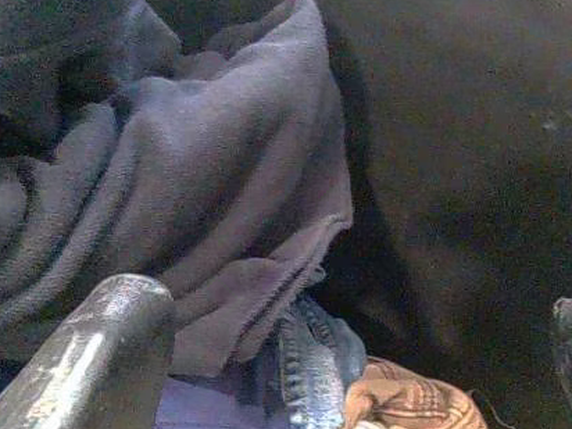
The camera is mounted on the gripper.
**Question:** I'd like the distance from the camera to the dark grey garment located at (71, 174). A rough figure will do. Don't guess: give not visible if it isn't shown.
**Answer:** roughly 13 cm

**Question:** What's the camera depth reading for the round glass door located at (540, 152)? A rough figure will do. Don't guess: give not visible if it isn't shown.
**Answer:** not visible

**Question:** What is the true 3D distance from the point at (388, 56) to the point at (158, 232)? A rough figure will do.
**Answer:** roughly 12 cm

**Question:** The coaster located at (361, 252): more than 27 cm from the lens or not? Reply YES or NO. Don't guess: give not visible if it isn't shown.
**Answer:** not visible

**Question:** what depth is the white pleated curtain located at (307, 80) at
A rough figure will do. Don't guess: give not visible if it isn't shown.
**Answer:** not visible

